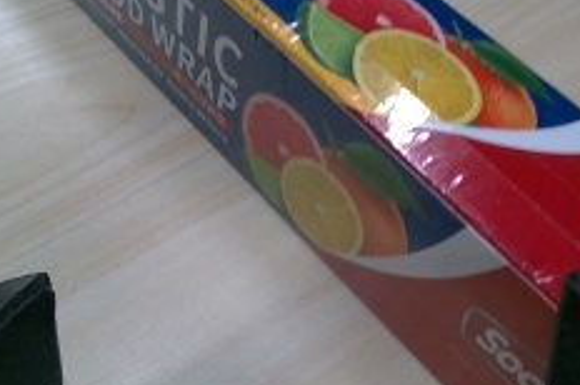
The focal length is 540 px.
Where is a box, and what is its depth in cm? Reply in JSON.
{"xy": [458, 191], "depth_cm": 11.6}
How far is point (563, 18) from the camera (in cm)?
25.5
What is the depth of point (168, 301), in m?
0.155
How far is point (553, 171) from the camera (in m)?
0.121
